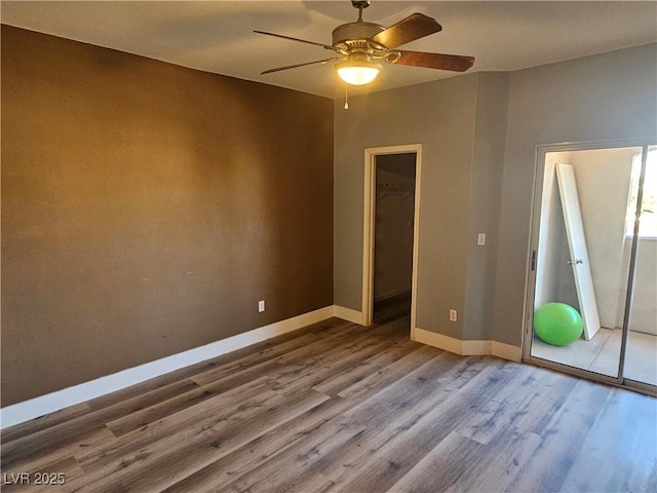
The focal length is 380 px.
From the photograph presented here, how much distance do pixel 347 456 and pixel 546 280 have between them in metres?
2.71

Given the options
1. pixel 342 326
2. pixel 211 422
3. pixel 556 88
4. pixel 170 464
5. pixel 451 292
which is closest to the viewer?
pixel 170 464

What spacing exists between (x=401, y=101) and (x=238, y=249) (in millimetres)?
2346

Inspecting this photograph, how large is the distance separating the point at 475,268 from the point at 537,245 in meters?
0.59

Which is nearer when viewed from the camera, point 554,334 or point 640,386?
point 640,386

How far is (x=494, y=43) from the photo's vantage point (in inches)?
112

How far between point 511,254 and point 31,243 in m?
4.03

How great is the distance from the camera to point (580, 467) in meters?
2.36

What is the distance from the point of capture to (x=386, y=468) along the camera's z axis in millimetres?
2352

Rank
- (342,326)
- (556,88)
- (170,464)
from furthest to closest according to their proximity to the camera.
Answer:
(342,326) > (556,88) > (170,464)

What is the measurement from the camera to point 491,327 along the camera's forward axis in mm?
3930

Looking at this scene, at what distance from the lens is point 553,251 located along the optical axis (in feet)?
12.6

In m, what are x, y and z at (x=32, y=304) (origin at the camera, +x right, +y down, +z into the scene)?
(-2.15, 0.42, 2.79)

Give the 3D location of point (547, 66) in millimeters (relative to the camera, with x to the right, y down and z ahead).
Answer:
(1909, -1569, 3346)

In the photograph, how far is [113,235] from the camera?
313cm

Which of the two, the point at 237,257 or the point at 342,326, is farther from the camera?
the point at 342,326

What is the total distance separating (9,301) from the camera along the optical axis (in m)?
2.69

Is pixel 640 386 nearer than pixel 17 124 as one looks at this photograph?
No

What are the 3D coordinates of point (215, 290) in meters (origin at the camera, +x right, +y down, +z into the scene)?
(-1.14, 0.44, 3.85)

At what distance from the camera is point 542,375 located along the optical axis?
11.6 feet

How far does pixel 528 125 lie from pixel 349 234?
2267 millimetres

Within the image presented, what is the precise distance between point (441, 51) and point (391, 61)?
1.04m

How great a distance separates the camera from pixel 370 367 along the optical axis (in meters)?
3.70
